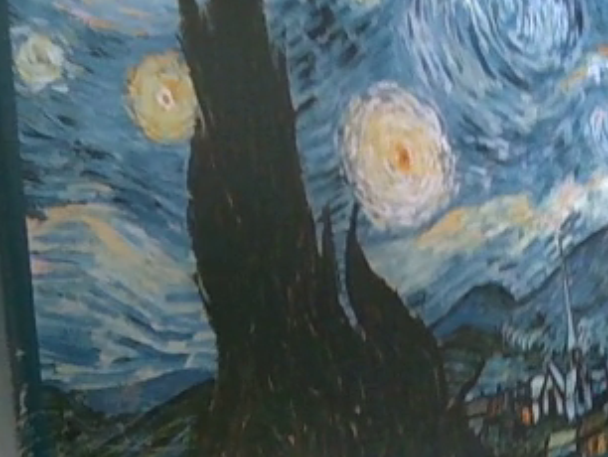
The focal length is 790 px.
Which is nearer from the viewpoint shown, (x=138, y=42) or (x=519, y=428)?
(x=138, y=42)

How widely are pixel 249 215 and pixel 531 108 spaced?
6.4 cm

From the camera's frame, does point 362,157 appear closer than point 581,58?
Yes

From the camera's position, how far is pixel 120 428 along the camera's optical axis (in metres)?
0.097

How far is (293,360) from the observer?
11.2 cm

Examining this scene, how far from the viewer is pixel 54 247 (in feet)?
0.309

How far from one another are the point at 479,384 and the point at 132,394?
0.200 ft

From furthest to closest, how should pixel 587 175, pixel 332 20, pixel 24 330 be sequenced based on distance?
1. pixel 587 175
2. pixel 332 20
3. pixel 24 330

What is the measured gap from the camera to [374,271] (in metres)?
0.121

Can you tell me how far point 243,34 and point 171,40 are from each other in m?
0.011

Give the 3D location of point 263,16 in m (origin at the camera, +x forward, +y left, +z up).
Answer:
(0.113, 0.006, 0.030)

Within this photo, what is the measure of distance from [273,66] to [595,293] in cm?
8.0

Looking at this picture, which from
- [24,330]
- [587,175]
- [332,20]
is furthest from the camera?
[587,175]

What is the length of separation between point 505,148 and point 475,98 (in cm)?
1.1

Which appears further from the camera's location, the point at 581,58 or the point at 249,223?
the point at 581,58

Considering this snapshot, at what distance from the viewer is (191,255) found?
104 millimetres

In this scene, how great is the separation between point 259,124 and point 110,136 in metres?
0.022

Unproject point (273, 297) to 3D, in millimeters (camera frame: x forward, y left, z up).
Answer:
(111, 4, -10)

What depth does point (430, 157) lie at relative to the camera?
5.08 inches

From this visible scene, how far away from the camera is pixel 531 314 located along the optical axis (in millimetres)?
139

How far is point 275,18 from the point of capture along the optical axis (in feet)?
0.374

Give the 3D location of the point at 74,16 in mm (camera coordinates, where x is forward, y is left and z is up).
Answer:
(98, 28, 26)

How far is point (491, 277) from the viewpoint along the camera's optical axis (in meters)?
0.134
